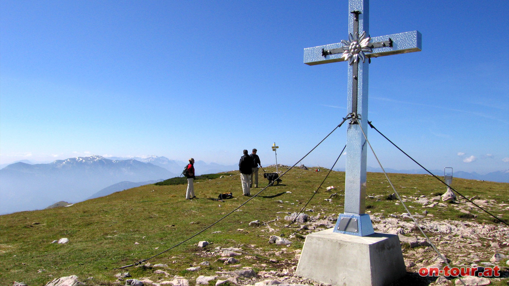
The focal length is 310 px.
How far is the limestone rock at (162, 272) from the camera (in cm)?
516.0
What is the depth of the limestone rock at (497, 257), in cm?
550.4
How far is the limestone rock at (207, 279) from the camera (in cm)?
467.2
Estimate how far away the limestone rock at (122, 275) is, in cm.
496.9
